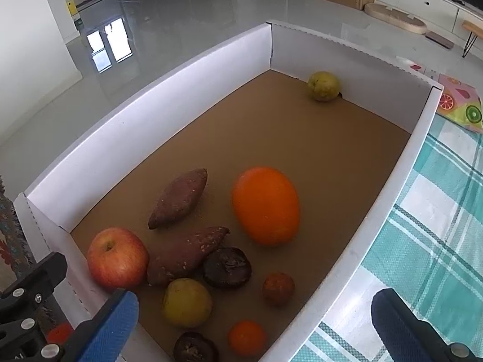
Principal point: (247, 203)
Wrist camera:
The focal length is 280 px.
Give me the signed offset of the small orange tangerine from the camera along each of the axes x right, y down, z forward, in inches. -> [-0.2, 4.4, 8.9]
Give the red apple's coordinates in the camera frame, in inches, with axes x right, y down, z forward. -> [-5.1, 1.8, 9.5]
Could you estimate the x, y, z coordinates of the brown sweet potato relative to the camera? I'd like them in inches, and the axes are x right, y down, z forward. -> [-2.6, 1.7, 10.2]
